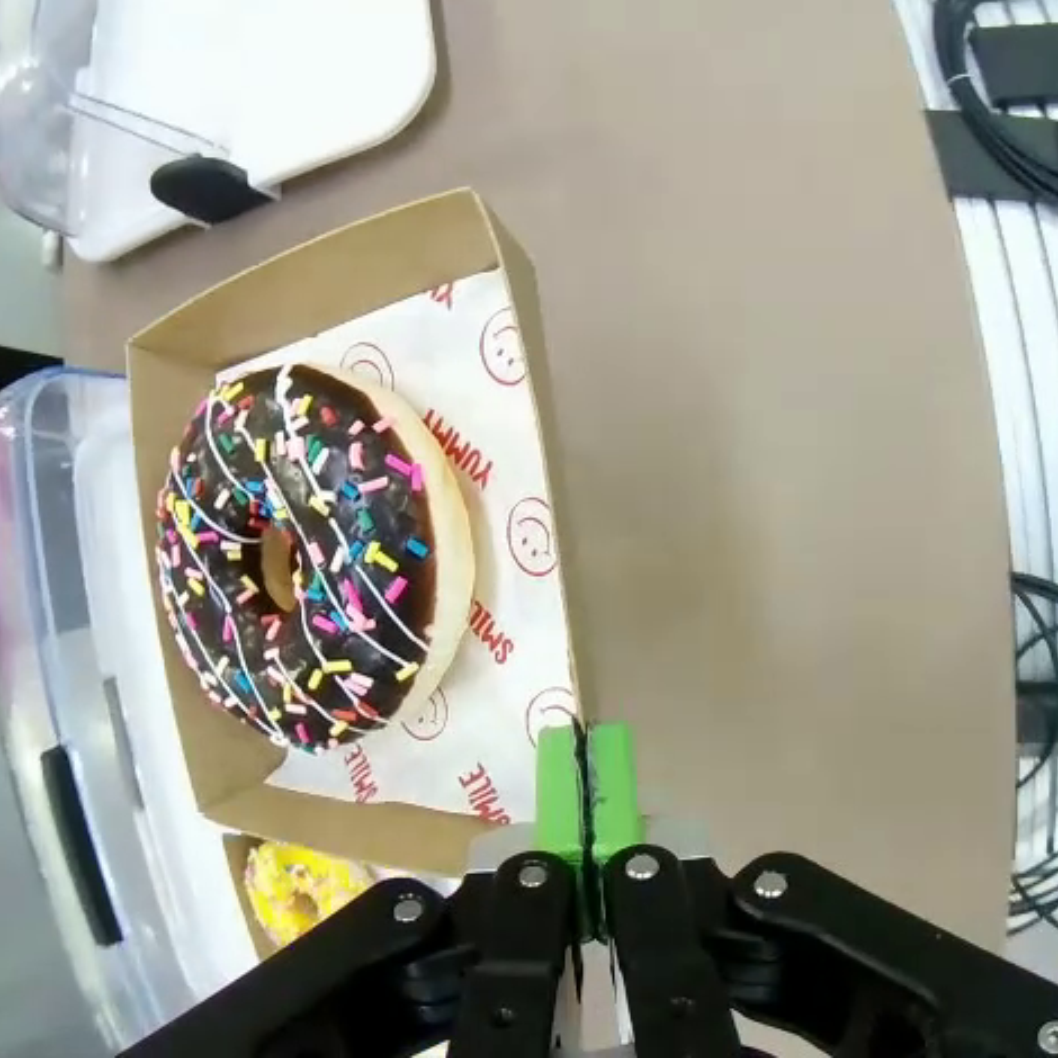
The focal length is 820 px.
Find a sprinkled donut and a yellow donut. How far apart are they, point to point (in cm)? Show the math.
Sprinkled donut: at (307, 460), depth: about 16.8 cm
Yellow donut: at (298, 888), depth: about 44.3 cm
Gap in the image plane: about 25.5 cm
Depth gap = 44.3 - 16.8 = 27.5 cm
Distance = sqrt(gap in the image plane^2 + depth gap^2) = sqrt(25.5^2 + 27.5^2) = 37.5 cm
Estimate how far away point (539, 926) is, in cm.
9.1
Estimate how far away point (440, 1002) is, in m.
0.094
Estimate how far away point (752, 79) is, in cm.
37.2
